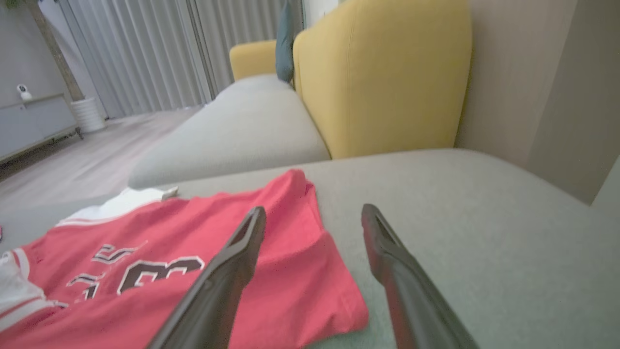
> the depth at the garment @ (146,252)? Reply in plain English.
The distance between the lens and the garment @ (146,252) is 260 mm.
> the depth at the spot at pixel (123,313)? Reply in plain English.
The distance between the lens and the spot at pixel (123,313) is 196 mm.
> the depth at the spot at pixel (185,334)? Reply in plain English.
The distance between the lens and the spot at pixel (185,334) is 57 mm.
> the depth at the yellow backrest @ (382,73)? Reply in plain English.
The distance between the lens and the yellow backrest @ (382,73) is 502 mm.
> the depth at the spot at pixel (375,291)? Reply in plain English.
The distance between the lens and the spot at pixel (375,291) is 211 mm.
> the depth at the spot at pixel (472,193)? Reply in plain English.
The distance between the lens and the spot at pixel (472,193) is 325 mm.
